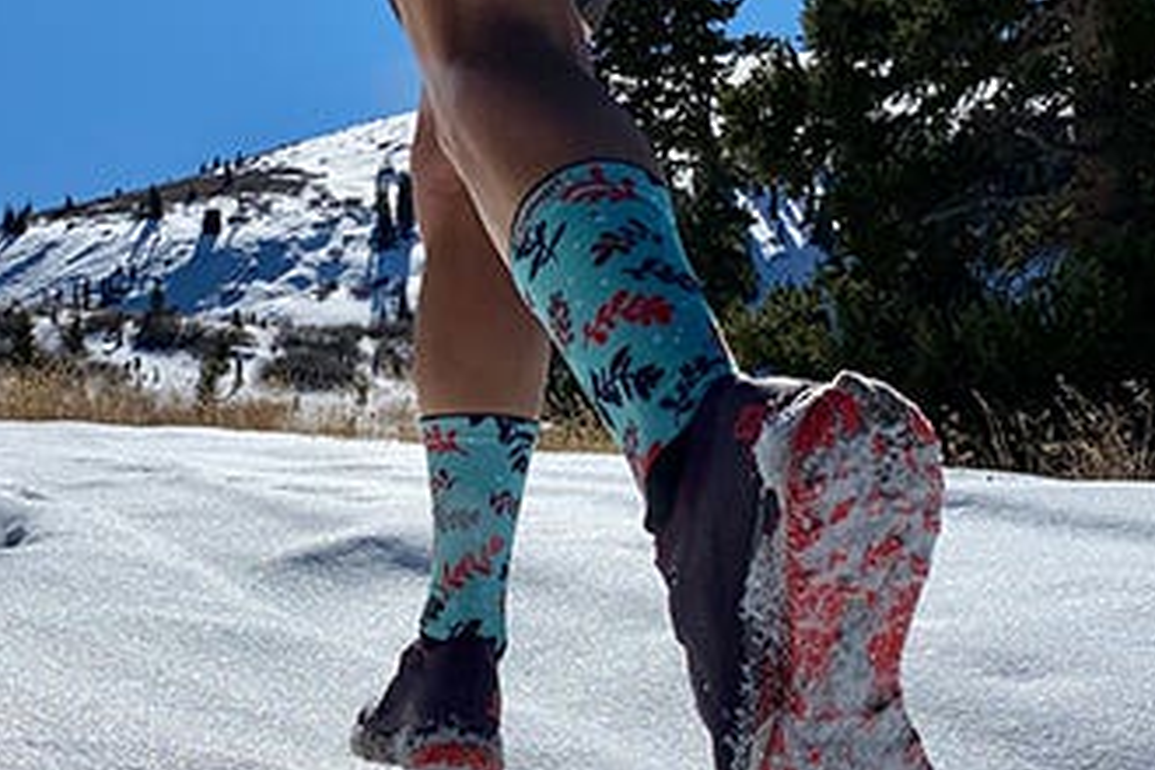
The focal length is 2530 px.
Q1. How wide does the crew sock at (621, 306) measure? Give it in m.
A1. Roughly 0.09 m

